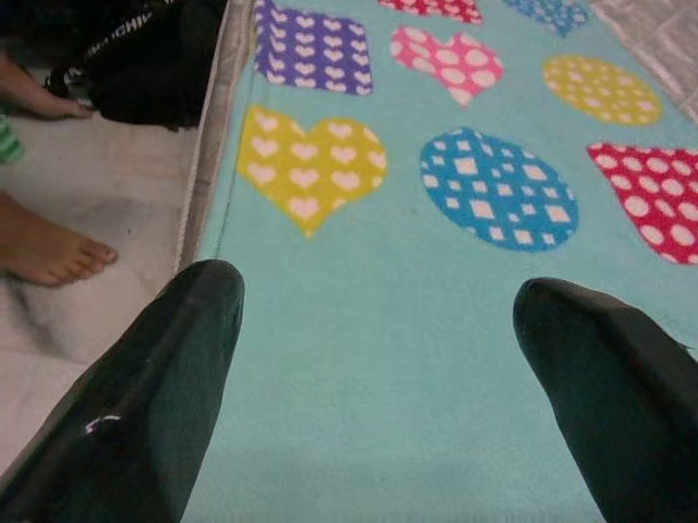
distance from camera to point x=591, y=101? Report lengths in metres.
Roughly 0.472 meters.

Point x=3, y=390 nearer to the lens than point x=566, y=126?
No.

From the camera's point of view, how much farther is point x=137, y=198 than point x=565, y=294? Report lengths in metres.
Roughly 0.718 meters.

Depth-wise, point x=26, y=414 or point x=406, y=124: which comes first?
Point x=406, y=124.

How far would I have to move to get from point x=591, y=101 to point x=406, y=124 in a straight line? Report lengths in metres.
Roughly 0.232 meters.

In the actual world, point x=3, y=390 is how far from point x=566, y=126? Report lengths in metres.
Roughly 0.755 meters.

